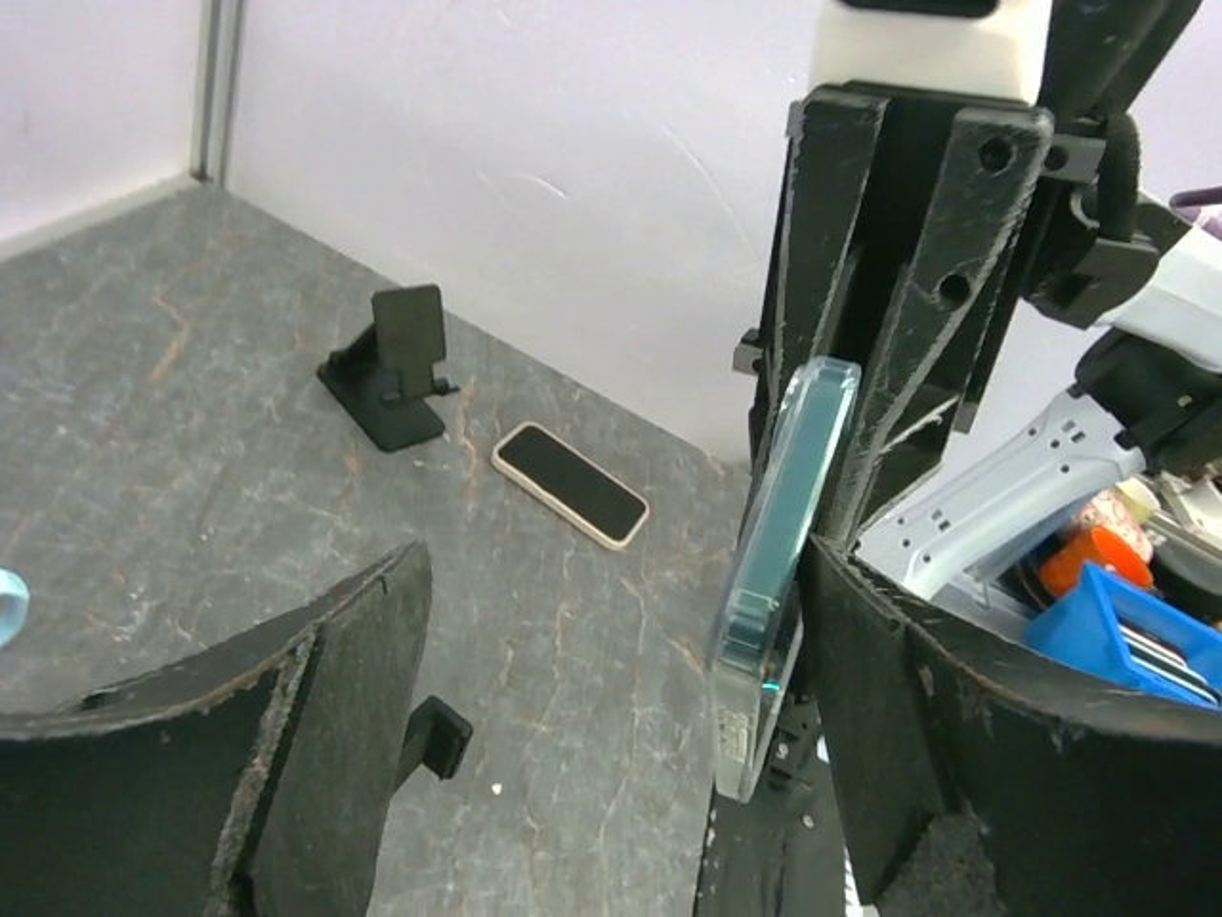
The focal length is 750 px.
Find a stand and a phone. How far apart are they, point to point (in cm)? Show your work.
Stand: pixel (392, 411), depth ≈ 67.3 cm
Phone: pixel (548, 469), depth ≈ 71.3 cm
Difference across the image ≈ 14.7 cm
Depth difference = 71.3 − 67.3 = 4.0 cm
Straight-line distance = √(difference across the image² + depth difference²) = √(14.7² + 4.0²) = 15.2 cm
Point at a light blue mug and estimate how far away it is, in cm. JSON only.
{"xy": [14, 593], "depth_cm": 35.6}
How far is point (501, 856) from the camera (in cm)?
45.9
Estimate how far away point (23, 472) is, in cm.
49.7
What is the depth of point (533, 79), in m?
0.720
